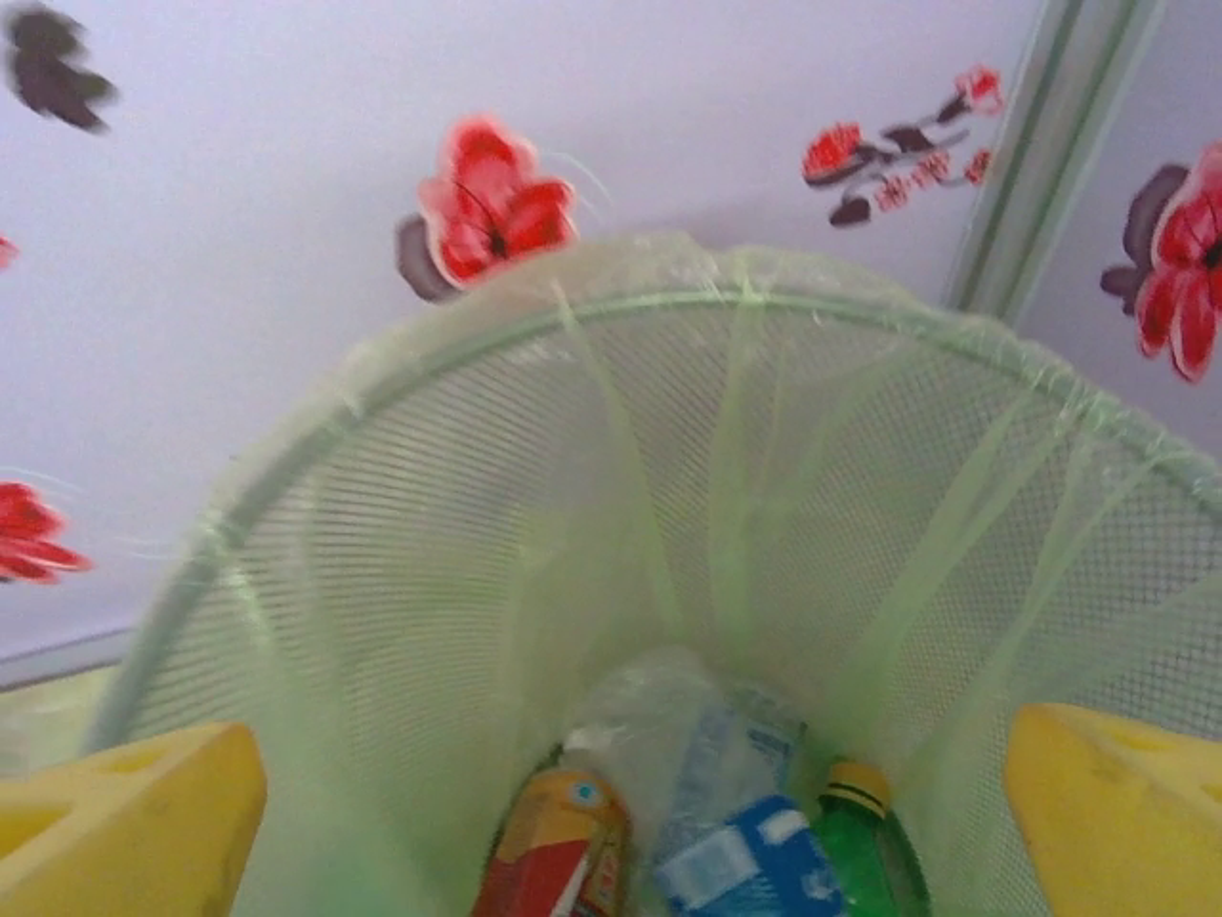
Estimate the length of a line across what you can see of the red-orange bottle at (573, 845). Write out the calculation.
Real span ~ 6.1 cm
Endpoints: (497, 839), (628, 850)
Span in the image = sqrt((628 - 497)**2 + (850 - 839)**2) = 131 px
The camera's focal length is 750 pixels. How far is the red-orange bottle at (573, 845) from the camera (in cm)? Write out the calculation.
Depth = focal length * real span / span in the image = 750 * 6.1 / 131 = 34.9 cm
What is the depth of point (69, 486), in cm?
40.8
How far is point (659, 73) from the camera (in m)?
0.319
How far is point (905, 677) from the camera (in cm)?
29.9
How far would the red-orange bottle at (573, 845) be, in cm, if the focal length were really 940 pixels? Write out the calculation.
Depth = focal length * real span / span in the image = 940 * 6.1 / 131 = 43.8 cm
